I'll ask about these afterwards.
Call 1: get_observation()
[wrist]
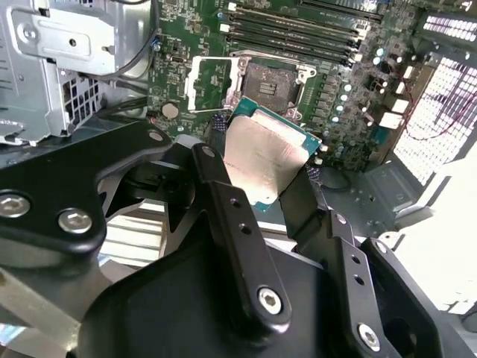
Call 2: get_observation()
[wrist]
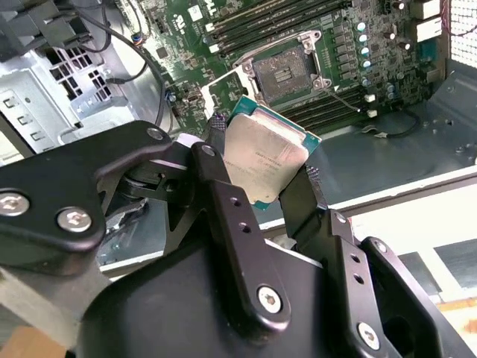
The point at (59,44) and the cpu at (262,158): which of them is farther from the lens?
the point at (59,44)
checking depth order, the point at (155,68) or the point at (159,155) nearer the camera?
the point at (159,155)
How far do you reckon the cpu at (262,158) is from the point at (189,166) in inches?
roughly 1.9 inches
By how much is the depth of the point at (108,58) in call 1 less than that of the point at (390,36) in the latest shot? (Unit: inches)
1.9 inches
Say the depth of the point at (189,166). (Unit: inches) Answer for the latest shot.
roughly 4.2 inches
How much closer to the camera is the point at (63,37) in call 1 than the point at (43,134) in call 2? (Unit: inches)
1.9 inches
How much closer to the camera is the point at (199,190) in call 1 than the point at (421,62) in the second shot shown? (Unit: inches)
9.4 inches
